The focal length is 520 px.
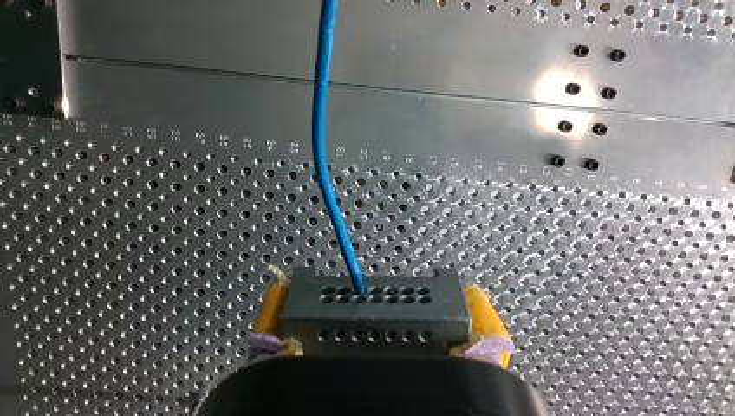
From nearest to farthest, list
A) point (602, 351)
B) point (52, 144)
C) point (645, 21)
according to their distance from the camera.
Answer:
point (645, 21) < point (52, 144) < point (602, 351)

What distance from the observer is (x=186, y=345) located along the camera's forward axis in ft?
1.657

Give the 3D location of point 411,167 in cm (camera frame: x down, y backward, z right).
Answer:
(-4.8, -45.3, 3.7)

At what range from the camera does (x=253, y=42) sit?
42.1cm

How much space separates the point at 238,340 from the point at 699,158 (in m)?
0.447

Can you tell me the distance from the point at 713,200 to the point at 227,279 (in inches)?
17.41

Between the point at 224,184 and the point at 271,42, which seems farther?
the point at 224,184

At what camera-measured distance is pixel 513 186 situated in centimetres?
45.9

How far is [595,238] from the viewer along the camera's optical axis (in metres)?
0.474

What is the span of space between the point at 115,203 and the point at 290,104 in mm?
179

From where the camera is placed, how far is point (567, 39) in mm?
422

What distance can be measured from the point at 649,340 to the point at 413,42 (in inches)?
14.21

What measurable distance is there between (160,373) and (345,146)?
0.290m

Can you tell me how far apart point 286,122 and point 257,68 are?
4.8 cm

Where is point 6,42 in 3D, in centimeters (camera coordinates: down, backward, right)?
(-14.4, -41.6, -29.0)

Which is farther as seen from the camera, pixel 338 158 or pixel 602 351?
pixel 602 351

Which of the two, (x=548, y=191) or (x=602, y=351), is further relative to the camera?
(x=602, y=351)

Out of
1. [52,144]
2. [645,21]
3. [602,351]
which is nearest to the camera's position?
[645,21]

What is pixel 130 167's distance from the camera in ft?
1.480

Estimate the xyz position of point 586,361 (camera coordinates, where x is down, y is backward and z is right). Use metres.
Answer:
(0.136, -0.513, 0.213)

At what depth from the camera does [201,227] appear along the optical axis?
0.468m

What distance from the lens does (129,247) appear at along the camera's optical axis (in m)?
0.474

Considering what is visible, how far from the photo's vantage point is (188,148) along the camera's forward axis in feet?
1.466
